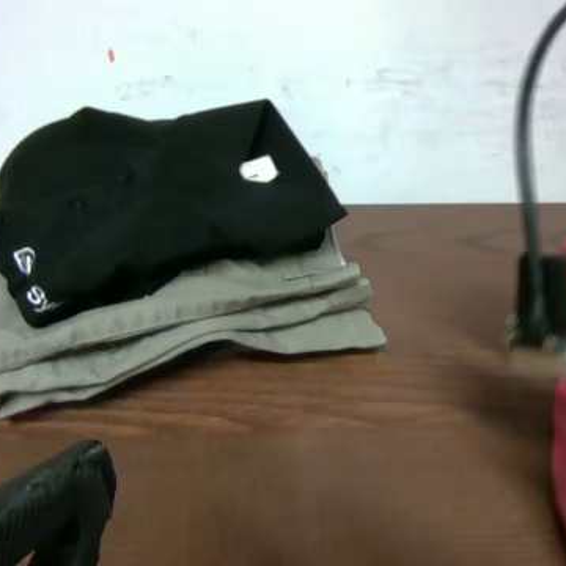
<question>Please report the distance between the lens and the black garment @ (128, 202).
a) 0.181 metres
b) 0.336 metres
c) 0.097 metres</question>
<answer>b)</answer>
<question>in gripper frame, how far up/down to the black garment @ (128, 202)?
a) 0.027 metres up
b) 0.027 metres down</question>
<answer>b)</answer>
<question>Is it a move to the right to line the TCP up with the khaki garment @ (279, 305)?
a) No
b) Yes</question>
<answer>a)</answer>
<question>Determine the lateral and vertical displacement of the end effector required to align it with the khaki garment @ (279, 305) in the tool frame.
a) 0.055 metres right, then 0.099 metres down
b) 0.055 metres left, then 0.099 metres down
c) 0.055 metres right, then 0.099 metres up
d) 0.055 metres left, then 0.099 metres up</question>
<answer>b)</answer>
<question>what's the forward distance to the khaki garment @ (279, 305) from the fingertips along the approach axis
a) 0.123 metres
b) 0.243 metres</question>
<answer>b)</answer>
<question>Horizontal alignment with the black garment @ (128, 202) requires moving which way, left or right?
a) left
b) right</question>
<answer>a)</answer>
